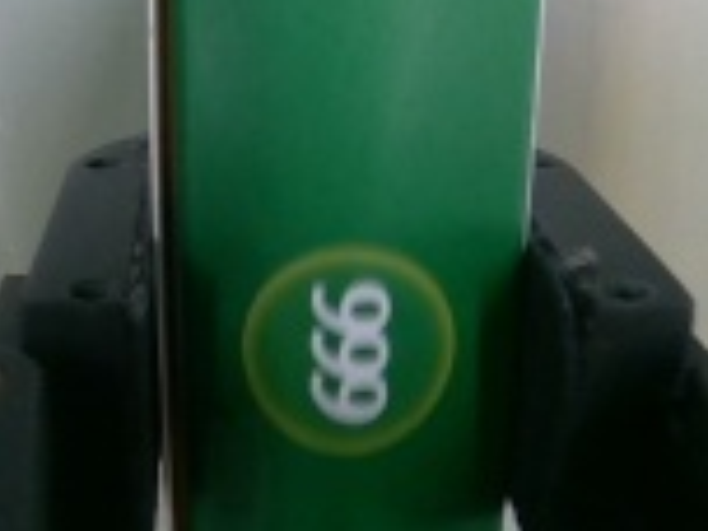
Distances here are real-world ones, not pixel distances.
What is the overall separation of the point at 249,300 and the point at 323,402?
0.42 inches

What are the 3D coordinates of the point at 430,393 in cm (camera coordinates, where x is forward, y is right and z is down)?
(8.8, 0.6, 1.1)

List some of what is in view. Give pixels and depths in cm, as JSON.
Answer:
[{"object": "green box", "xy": [356, 76], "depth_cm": 7.9}]

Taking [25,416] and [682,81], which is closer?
[25,416]

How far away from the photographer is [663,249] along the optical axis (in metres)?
0.25

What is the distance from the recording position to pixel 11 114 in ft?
0.68

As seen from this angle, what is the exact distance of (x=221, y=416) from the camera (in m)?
0.09

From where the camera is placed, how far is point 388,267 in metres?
0.08

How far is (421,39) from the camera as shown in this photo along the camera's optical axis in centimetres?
7.9

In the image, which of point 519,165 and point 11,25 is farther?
point 11,25

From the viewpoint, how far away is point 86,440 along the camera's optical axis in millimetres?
79

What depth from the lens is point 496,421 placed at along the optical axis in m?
0.09

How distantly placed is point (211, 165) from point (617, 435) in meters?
0.04

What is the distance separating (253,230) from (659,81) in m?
0.17

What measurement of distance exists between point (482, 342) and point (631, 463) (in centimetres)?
1.5

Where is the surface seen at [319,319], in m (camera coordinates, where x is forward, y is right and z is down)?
(0.084, -0.003, 0.004)

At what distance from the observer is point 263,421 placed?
87mm

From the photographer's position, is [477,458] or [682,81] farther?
[682,81]
